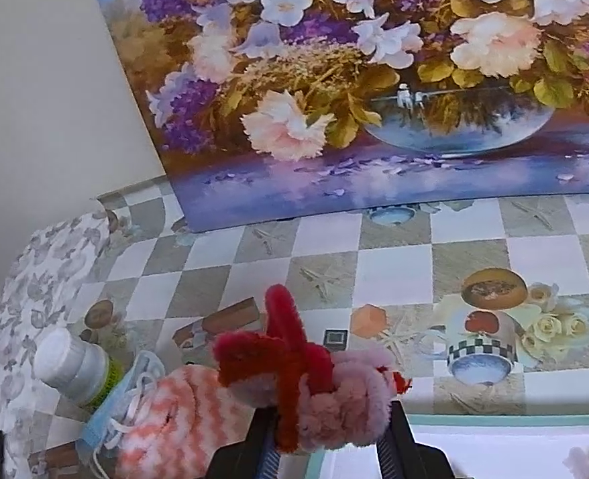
what depth is the fuzzy pink-and-red pipe-cleaner toy at 317,388 at
1: 16.3cm
2: 25.5cm
3: 6.6cm
4: 10.4cm
4
Say which is nearer to the lens: the point at 206,7 or the point at 415,384.
1: the point at 206,7
2: the point at 415,384
2
How far away does the flower painting at 404,25 sit from the point where this was shot?
1: 30.2cm
2: 20.0cm
3: 13.2cm
4: 45.7cm
1
How far away from the viewer does the point at 366,268 sit?
1: 35.8cm
2: 23.2cm
3: 55.3cm
4: 85.2cm
1
Guess how far the point at 251,329 is from the lens.
1: 36.1cm
2: 64.8cm
1
camera to the point at 384,316 distance pls
1: 31.9cm
2: 15.3cm
1
